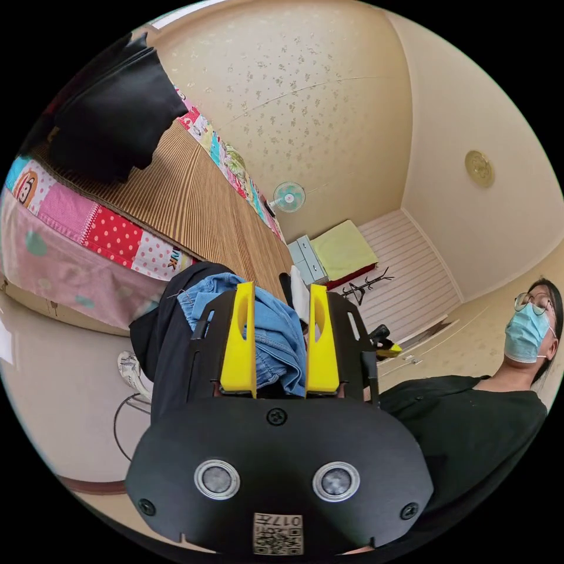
Q1. Say the depth of the small fan seen at (288, 197). Use meters. Number only.
A1. 1.97

Q2. Checking: how far is the small fan seen at (288, 197) from the light blue jeans seen at (276, 335) (meters)? Number only.
A2. 2.12

Q3. is the light blue jeans seen at (276, 335) further away than 0.6 meters from cam
Yes or no?
A3. No

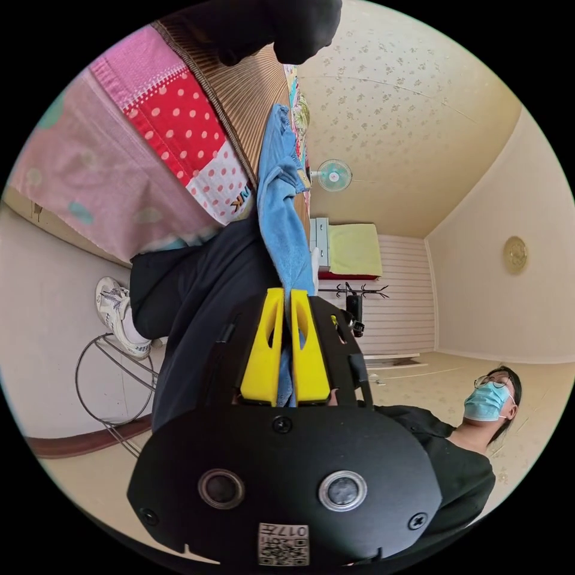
Q4. Say the depth of the spot at pixel (142, 260). Use meters. Number only.
A4. 0.29

Q5. Checking: how far is the spot at pixel (184, 213) from the spot at pixel (183, 198) (meters)? Number only.
A5. 0.04

Q6. is the spot at pixel (183, 198) further away than 0.079 meters from cam
Yes or no?
A6. Yes

